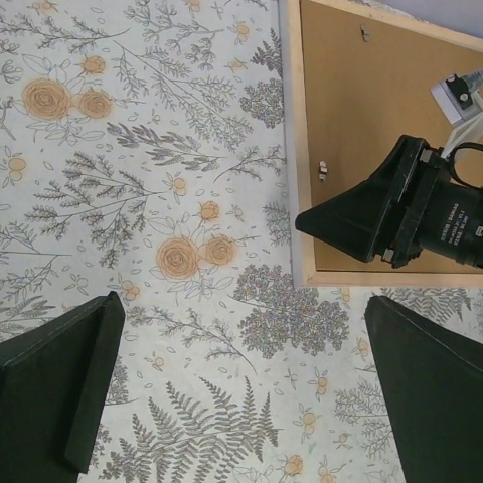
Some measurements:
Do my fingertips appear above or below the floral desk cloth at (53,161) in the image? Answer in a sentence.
The fingertips appear below the floral desk cloth at (53,161) in the image.
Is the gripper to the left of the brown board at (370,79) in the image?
Yes.
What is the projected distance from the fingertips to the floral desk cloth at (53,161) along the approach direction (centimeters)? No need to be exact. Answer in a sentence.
Along where the gripper points, the separation between its tips and the floral desk cloth at (53,161) is 21cm.
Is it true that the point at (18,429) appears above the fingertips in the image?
No.
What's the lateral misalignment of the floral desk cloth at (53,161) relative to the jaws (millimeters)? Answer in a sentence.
The lateral move that lines the hand up with the floral desk cloth at (53,161) is 168mm to the left.
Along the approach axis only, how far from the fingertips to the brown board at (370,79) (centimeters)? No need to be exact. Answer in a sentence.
In the gripper's forward direction, the gap from the tips to the brown board at (370,79) measures 39cm.
